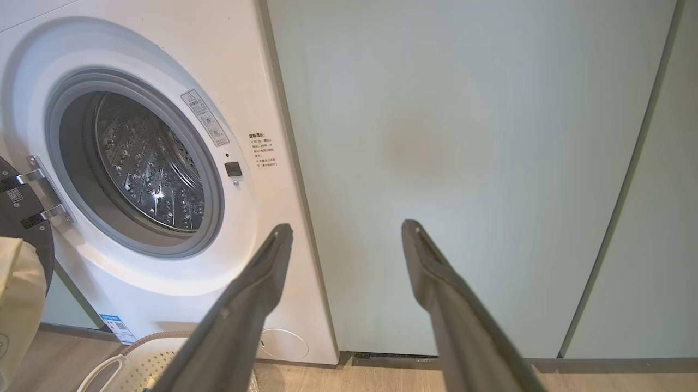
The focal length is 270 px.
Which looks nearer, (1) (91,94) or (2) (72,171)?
(1) (91,94)

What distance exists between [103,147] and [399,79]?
567 millimetres

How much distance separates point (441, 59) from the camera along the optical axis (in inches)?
11.31

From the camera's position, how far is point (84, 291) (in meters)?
0.590

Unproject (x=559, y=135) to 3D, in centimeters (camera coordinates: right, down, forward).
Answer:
(25.0, -7.4, 30.6)

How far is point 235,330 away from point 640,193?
0.477 m

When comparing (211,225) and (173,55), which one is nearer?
(173,55)

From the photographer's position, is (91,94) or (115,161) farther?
(115,161)

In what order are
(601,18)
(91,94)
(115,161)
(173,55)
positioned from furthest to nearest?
(115,161) → (91,94) → (173,55) → (601,18)

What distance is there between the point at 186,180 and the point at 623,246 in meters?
0.707

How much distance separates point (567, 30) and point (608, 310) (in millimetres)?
434

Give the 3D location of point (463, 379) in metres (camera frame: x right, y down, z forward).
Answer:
(0.027, 0.042, 0.060)

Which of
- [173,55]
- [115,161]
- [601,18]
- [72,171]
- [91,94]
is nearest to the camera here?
[601,18]

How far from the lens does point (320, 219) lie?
0.402m

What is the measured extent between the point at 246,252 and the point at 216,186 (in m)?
0.128

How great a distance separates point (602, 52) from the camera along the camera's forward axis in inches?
10.32

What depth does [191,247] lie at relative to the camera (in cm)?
49.6

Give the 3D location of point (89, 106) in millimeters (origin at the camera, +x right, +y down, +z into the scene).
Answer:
(-435, -154, 423)

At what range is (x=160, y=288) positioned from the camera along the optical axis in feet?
1.795

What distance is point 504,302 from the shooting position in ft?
1.419

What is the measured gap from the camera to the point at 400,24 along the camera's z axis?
277mm

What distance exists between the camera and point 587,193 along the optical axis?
33.2 centimetres

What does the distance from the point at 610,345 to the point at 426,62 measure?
584mm
